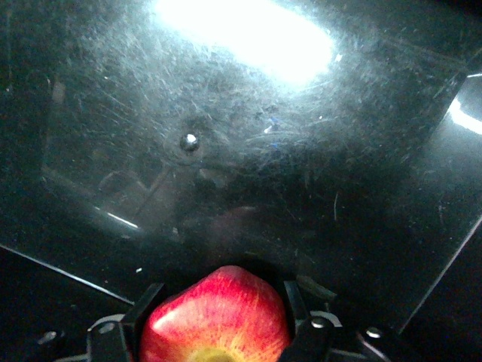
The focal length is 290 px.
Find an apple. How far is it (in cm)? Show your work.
Pixel: (228, 318)
Endpoints: (151, 313), (285, 313)
Size in pixels = 285 - 151 = 134 px
True size: about 6.0 cm
Distance = focal length * true size / size in pixels = 290 * 6.0 / 134 = 13.0 cm
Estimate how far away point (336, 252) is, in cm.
15.5
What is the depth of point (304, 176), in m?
0.147
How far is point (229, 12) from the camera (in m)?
0.130
